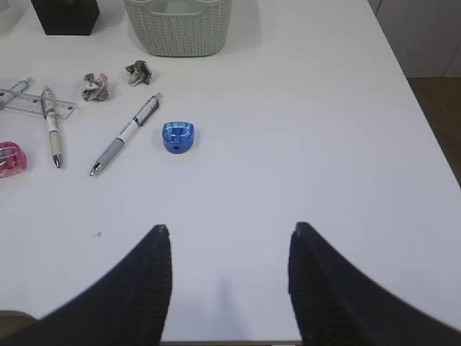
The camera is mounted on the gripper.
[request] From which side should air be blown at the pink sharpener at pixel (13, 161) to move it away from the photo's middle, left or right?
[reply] Right
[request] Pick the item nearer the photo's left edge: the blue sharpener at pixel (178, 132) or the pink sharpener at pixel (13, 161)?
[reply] The pink sharpener
